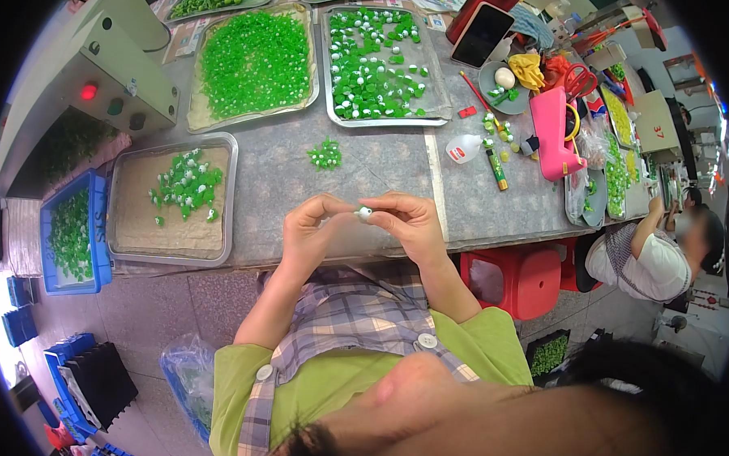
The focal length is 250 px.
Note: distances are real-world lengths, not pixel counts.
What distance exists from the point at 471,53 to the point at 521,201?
0.353 metres

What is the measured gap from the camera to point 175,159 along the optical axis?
0.318m

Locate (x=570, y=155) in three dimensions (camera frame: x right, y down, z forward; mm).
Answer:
(435, -160, 378)

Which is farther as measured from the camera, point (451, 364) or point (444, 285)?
point (444, 285)

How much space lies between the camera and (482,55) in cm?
43.7

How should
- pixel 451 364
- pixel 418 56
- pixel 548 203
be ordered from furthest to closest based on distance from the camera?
pixel 548 203 → pixel 418 56 → pixel 451 364

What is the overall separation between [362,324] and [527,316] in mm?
815

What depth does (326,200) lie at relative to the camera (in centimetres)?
26.2

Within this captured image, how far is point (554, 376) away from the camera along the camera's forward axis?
1.172m

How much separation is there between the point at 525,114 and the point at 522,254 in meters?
0.509

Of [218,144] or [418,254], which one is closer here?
[418,254]

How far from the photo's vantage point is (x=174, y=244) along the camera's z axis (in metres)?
0.325

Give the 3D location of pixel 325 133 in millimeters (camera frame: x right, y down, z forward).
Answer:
(-61, -149, 373)

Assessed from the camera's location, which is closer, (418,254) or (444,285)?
(418,254)

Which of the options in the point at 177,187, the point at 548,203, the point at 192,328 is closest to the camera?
the point at 177,187

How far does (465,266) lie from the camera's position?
103.1 cm

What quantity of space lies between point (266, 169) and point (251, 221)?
8.2 centimetres

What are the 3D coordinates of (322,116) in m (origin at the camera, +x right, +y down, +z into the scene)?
(-0.067, -0.180, 0.372)

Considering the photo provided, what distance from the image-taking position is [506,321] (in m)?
0.323

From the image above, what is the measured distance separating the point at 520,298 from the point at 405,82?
806mm

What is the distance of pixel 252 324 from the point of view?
1.045 feet

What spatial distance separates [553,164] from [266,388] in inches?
24.33

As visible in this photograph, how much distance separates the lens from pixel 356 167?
0.380 meters
